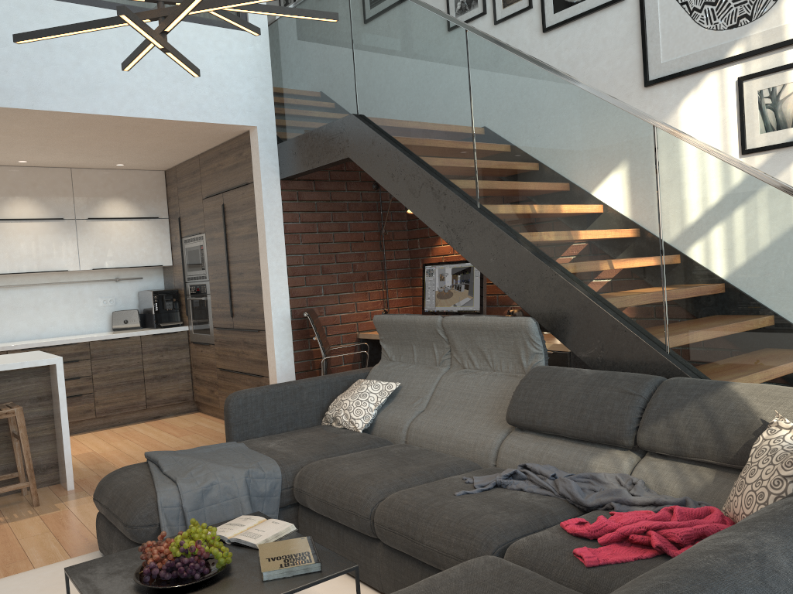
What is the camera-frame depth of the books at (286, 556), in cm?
217.9
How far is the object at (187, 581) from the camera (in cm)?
214.7
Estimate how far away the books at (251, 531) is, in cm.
244.7
